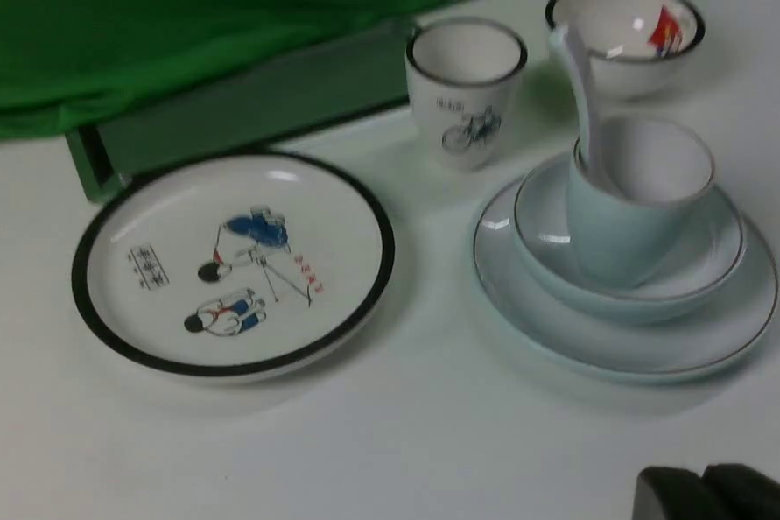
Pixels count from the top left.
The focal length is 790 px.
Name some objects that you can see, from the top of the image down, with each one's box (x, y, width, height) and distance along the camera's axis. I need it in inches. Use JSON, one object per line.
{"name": "white bowl with black rim", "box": [545, 0, 161, 100], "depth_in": 23.6}
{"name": "white cup with black rim", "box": [406, 17, 121, 154], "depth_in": 20.9}
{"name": "green box", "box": [67, 19, 349, 184], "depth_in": 24.4}
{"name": "ceramic spoon", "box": [549, 24, 67, 168], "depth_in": 15.5}
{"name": "light blue cup", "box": [566, 116, 148, 172], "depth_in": 18.0}
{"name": "white plate with black rim", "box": [72, 153, 323, 230], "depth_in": 19.1}
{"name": "light blue plate", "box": [513, 154, 234, 170], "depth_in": 17.7}
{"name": "light blue plate", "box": [470, 180, 309, 204], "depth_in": 17.4}

